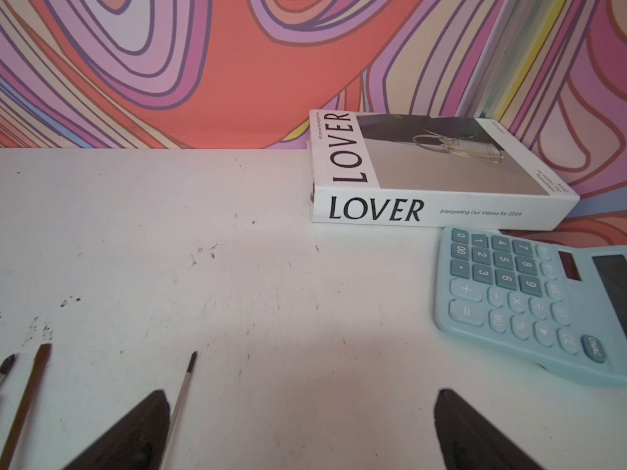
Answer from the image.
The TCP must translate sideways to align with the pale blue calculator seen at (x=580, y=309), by 20.5cm right.
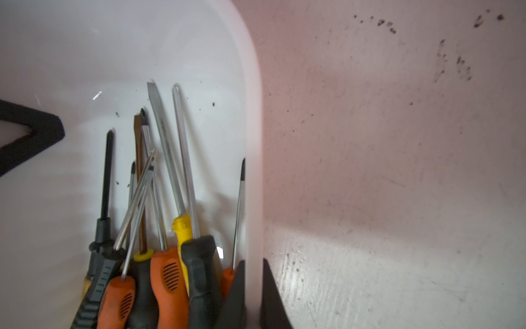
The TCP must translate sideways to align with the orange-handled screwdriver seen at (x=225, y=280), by 2.2cm left.
